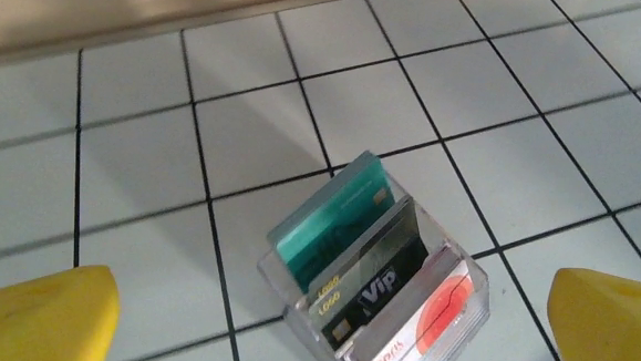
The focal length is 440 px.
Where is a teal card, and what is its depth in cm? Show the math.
Location: (333, 215)
Edges: (286, 263), (386, 176)
Size in pixels = √((386 - 286)² + (263 - 176)²) = 133 px
True size ≈ 8.4 cm
Distance from the camera = focal length × true size / size in pixels = 440 × 8.4 / 133 = 27.8 cm
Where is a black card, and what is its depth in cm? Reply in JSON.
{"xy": [379, 284], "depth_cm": 26.4}
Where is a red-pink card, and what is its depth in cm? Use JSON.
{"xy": [427, 328], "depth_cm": 25.4}
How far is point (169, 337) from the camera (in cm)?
28.7
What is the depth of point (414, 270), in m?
0.278
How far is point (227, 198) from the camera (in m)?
0.344
